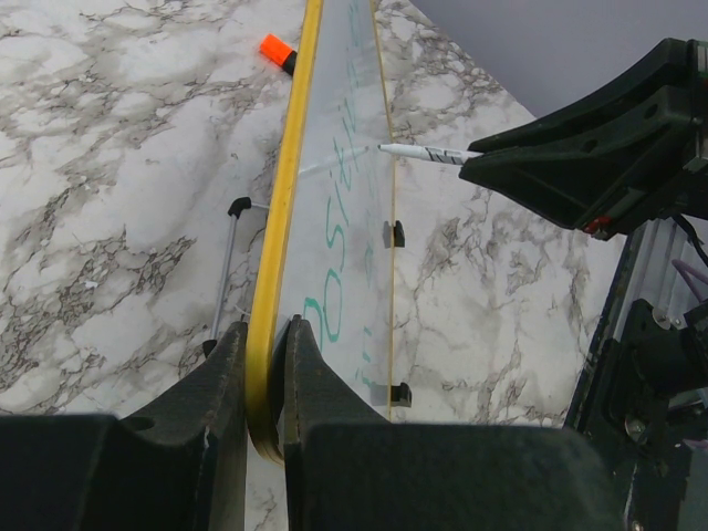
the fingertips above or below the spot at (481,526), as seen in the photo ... above
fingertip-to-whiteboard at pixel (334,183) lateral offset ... 1 inch to the right
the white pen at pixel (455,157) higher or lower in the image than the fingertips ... higher
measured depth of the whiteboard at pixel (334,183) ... 8 inches
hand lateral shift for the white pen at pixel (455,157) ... 5 inches to the right
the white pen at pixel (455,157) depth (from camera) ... 13 inches
